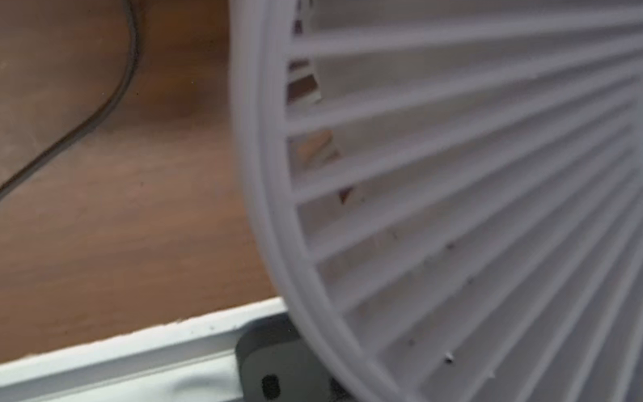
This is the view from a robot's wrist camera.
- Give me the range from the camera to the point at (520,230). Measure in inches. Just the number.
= 3.3
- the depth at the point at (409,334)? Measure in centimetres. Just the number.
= 8.5
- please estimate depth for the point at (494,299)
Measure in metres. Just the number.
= 0.085
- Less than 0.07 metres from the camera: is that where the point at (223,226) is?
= no
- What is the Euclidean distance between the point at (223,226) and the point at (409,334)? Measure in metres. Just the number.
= 0.099
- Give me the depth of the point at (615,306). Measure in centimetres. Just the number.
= 9.0
